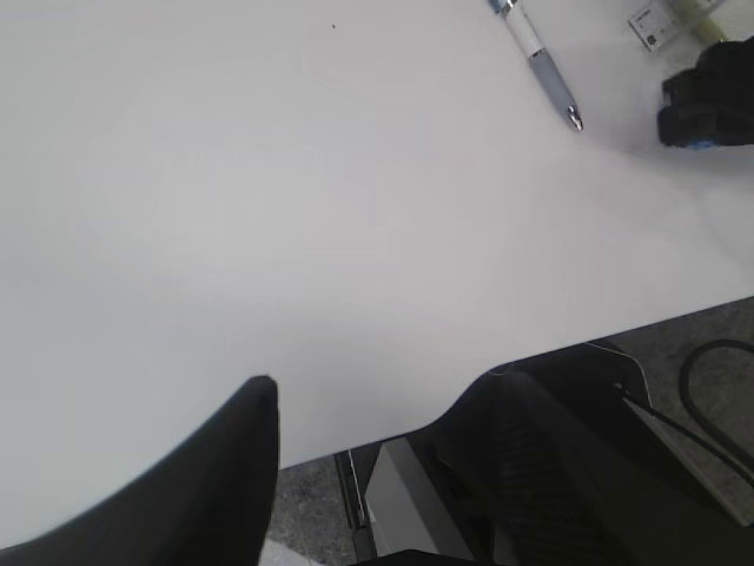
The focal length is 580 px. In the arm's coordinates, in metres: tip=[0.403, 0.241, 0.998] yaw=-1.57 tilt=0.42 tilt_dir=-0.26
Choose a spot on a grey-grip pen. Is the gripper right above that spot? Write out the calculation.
Grey-grip pen: pixel (540, 61)
Where the gripper would land: (339, 329)
Error right in the picture ≈ 0.122 m
Error up in the picture ≈ 0.166 m
Picture right, in the arm's axes = (cos(yaw), sin(yaw)) = (cos(-1.57), sin(-1.57)) = (0.001, -1.000)
Picture up, in the arm's axes = (-sin(yaw), cos(yaw)) = (1.000, 0.001)
Move = error right × picture right + error up × picture up = 0.122 × (0.001, -1.000) + 0.166 × (1.000, 0.001) = (0.166, -0.122) m
Target = tip + move = (0.403, 0.241) + (0.166, -0.122) = (0.569, 0.119) m
Length of the move = √(0.166² + (-0.122)²) = 0.206 m
Lined up (within 0.02 m)? 0.206 ≥ 0.02, so no
